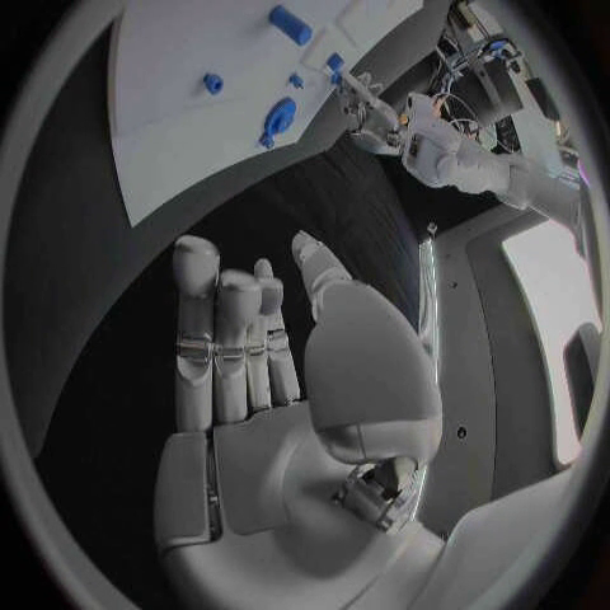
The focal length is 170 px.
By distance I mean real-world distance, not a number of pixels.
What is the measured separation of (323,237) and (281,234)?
25.7 centimetres

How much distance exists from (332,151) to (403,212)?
1379 millimetres

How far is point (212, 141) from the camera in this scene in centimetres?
15.3

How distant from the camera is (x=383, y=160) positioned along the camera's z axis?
1.885 metres

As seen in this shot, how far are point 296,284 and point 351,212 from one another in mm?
707

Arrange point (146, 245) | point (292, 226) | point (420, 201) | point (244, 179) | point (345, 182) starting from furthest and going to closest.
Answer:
point (420, 201) > point (345, 182) > point (292, 226) > point (244, 179) > point (146, 245)

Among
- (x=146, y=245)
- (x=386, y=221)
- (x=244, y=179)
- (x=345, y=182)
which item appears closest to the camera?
(x=146, y=245)

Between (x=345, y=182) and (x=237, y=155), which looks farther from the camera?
(x=345, y=182)

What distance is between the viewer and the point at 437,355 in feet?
4.080

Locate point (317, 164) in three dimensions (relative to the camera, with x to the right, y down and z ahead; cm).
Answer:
(12.6, -77.5, 103.2)

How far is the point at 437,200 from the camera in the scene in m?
1.700

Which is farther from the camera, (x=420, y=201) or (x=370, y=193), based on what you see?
(x=420, y=201)

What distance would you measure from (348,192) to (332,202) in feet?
0.906

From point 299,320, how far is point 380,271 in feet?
2.753

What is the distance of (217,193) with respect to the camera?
27.5 centimetres

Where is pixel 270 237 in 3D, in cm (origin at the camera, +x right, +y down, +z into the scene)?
(-12.9, -24.4, 74.3)

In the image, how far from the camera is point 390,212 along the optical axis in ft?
5.362

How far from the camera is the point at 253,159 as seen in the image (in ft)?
0.938

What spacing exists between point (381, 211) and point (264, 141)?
162.3 cm

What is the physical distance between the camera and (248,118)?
16.7cm

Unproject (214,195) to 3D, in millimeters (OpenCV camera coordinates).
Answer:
(-155, -161, 268)

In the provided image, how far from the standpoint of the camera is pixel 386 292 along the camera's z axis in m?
1.224

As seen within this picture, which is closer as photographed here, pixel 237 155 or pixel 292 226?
pixel 237 155
